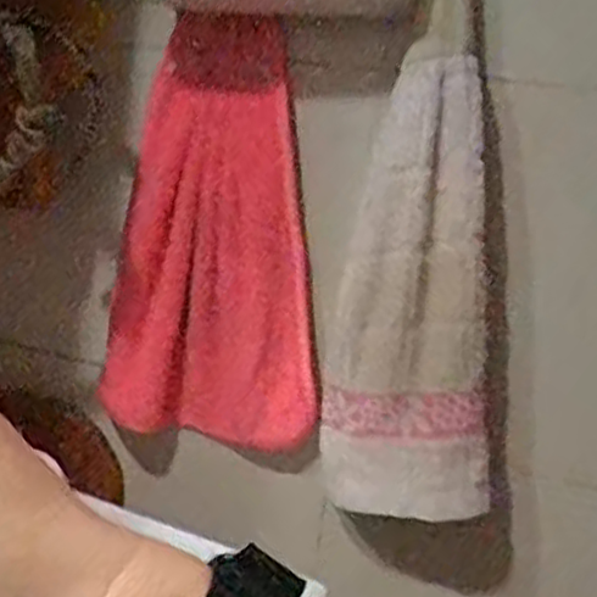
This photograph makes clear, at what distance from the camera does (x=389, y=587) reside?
74.7 centimetres

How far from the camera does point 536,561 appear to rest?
2.261ft

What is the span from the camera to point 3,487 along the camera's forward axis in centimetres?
24.4

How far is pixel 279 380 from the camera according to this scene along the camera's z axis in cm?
71.9

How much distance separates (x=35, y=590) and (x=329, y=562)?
55.0 cm

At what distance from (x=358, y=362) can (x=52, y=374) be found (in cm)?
30.0

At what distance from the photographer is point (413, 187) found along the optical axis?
606 millimetres

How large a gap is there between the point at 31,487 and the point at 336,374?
1.426 ft

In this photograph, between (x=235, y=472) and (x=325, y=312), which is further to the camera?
(x=235, y=472)

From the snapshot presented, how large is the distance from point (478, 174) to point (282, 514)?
13.46 inches

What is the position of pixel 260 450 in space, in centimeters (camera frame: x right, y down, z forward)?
(-3.3, 13.1, 75.3)

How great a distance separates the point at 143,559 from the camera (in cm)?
25.4

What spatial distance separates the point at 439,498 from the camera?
2.164 ft

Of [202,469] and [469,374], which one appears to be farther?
[202,469]

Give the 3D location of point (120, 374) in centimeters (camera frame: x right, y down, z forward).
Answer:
(-16.2, 6.9, 77.9)

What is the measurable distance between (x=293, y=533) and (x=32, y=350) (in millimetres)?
286

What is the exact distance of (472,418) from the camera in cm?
64.0

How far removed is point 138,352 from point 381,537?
26.0 centimetres

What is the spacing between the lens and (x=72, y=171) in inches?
28.53

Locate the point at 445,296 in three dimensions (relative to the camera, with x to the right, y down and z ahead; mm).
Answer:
(105, -2, 626)

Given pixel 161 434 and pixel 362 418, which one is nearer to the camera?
pixel 362 418
